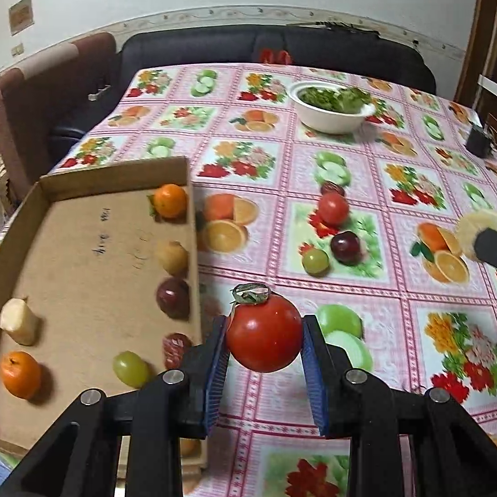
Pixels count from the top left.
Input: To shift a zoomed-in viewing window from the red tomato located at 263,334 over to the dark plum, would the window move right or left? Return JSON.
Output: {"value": "right"}
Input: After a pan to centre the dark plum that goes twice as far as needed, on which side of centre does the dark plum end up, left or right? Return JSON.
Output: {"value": "left"}
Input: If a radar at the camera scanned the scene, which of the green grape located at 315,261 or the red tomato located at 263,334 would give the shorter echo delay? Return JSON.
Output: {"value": "the red tomato"}
